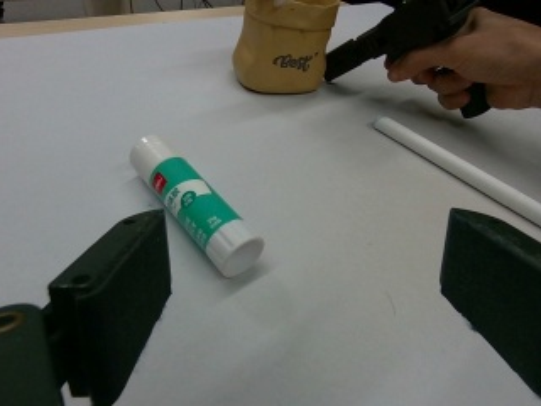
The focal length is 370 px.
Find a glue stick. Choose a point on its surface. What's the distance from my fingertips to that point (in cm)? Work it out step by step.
Where the fingertips would meet: at (310, 224), depth ≈ 11.2 cm
Glue stick: at (208, 219), depth ≈ 17.8 cm
Ahead = object depth - fingertip depth = 17.8 - 11.2 = 6.6 cm
Right of the fingertips ≈ -4.3 cm
Down from the fingertips ≈ 0.1 cm
Total distance = sqrt(ahead^2 + right^2 + down^2) = sqrt(6.6^2 + (-4.3)^2 + 0.1^2) = 7.9 cm
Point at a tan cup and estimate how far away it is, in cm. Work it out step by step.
Location: (278, 54)
Edges: (237, 46), (325, 46)
Size in pixels = 325 - 237 = 88 px
True size ≈ 7.4 cm
Distance = focal length * true size / size in pixels = 370 * 7.4 / 88 = 31.1 cm
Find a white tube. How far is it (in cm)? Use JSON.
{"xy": [526, 207], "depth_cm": 24.3}
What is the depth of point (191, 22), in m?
0.436
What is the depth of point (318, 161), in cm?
26.3
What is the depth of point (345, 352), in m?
0.160
